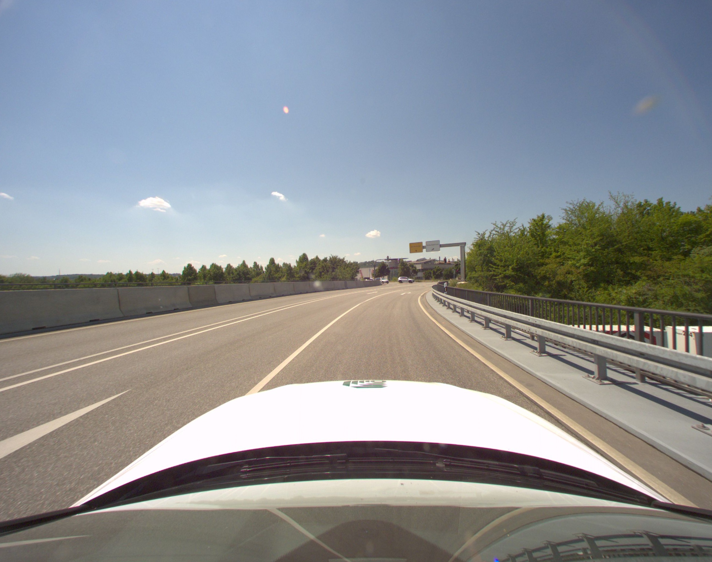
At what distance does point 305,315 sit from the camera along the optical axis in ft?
38.0

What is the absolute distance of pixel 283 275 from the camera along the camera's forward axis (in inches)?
2844

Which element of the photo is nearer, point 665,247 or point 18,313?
point 18,313

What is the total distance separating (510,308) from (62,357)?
1018cm

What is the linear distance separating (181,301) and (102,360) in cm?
911

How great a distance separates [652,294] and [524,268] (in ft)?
35.4

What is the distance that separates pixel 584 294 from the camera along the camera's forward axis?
90.7ft

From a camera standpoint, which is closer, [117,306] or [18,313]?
[18,313]

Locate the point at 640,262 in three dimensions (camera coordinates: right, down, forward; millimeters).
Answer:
(31485, -1859, 29988)

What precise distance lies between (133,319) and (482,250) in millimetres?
36980

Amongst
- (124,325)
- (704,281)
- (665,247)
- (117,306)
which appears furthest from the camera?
(665,247)

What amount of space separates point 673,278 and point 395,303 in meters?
27.4

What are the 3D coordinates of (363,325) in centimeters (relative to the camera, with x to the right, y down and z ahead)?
(8, 156, 911)

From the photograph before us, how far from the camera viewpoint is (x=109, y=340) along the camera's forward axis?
6929 mm

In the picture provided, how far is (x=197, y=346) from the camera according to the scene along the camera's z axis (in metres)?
6.23

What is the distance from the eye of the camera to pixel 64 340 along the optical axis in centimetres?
681

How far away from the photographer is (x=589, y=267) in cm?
2840

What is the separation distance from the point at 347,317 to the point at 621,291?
29.9 m

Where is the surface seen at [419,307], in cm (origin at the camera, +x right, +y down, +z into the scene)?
(334, 156, 1521)

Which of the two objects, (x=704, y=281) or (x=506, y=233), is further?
(x=506, y=233)

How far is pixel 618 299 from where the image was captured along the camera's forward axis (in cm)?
2584

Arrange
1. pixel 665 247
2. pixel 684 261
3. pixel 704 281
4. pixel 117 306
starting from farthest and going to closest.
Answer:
pixel 665 247 > pixel 684 261 > pixel 704 281 > pixel 117 306

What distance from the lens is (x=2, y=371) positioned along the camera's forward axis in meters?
4.52
